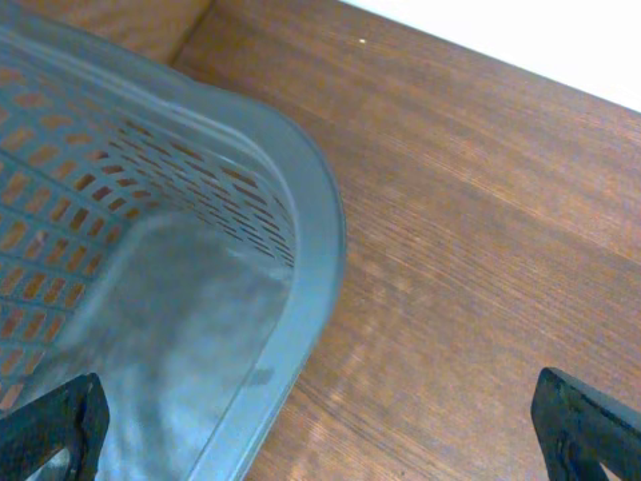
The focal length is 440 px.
**Question:** The surface at x=285, y=159 further away than the surface at x=513, y=110? Reply YES or NO.
**Answer:** NO

**Question:** From where this photo was taken, how far away is the surface at x=496, y=47? Give it in cm. Round it. Don't use digits.
**Answer:** forty-eight centimetres

**Question:** How far off is the surface at x=542, y=230 from whoever took this picture? Give it in cm. Round it. Don't use digits.
**Answer:** forty-three centimetres

**Question:** Tell me how far into the scene the surface at x=4, y=78 sits, measured from the camera. Give it in cm. Round it. Don't use digits.
**Answer:** twenty-nine centimetres

**Question:** From the camera, how far is the surface at x=184, y=321? Give it in cm. Round it. Don't use digits.
**Answer:** forty-five centimetres

**Question:** What depth does the camera see the surface at x=123, y=350 at? Give it in cm. Round it. Don't use digits.
**Answer:** forty-five centimetres

**Question:** Checking: how far is the surface at x=123, y=350 from the surface at x=285, y=159? Give it in cm. Round it. Don't use digits.
**Answer:** thirty-seven centimetres

